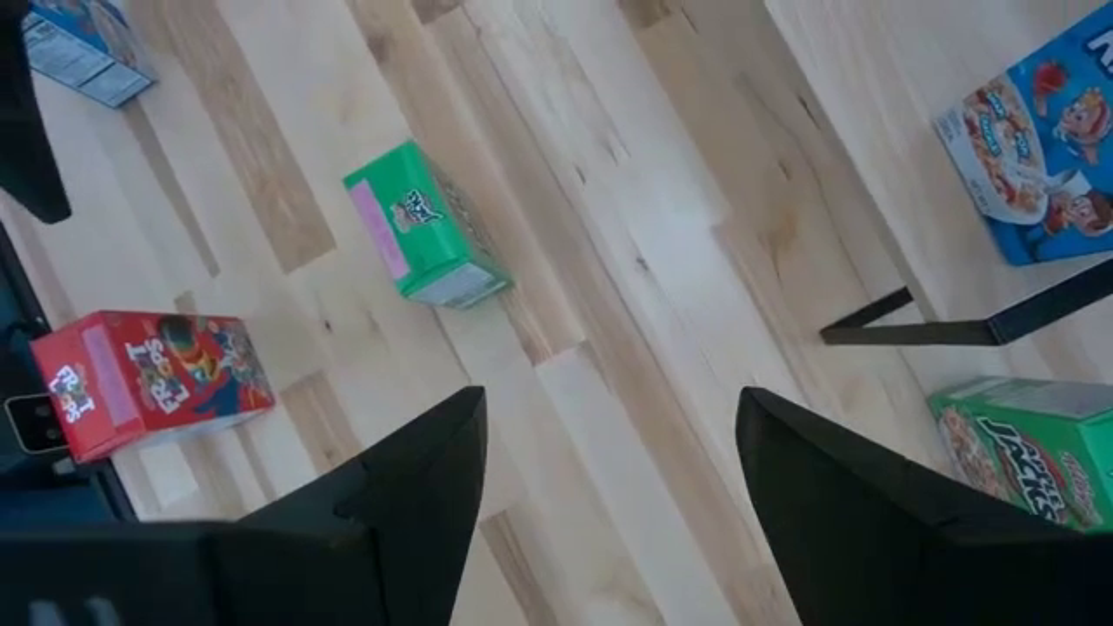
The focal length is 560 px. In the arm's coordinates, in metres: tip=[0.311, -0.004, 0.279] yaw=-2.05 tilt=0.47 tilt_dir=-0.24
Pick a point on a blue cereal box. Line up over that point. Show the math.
Blue cereal box: at (1026, 131)
Going straight down, the gripper lands at: (626, 384)
Offset right in the picture ≈ 0.147 m
Offset up in the picture ≈ 0.095 m
Picture right, in the arm's axes = (cos(yaw), sin(yaw)) = (cos(-2.05), sin(-2.05)) = (-0.461, -0.887)
Picture up, in the arm's axes = (-sin(yaw), cos(yaw)) = (0.887, -0.461)
Move = offset right * picture right + offset up * picture up = 0.147 * (-0.461, -0.887) + 0.095 * (0.887, -0.461) = (0.016, -0.174) m
Target = tip + move = (0.311, -0.004) + (0.016, -0.174) = (0.327, -0.178) m
Distance to move = sqrt(0.016^2 + (-0.174)^2) = 0.175 m
Lined up to begin with (within 0.02 m)? 0.175 >= 0.02, so no
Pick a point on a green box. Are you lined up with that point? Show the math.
Green box: at (1026, 428)
Going straight down, the gripper lands at: (626, 384)
Offset right in the picture ≈ 0.211 m
Offset up in the picture ≈ -0.022 m
Picture right, in the arm's axes = (cos(yaw), sin(yaw)) = (cos(-2.05), sin(-2.05)) = (-0.461, -0.887)
Picture up, in the arm's axes = (-sin(yaw), cos(yaw)) = (0.887, -0.461)
Move = offset right * picture right + offset up * picture up = 0.211 * (-0.461, -0.887) + (-0.022) * (0.887, -0.461) = (-0.117, -0.177) m
Target = tip + move = (0.311, -0.004) + (-0.117, -0.177) = (0.194, -0.181) m
Distance to move = sqrt((-0.117)^2 + (-0.177)^2) = 0.212 m
Lined up (within 0.02 m)? 0.212 >= 0.02, so no
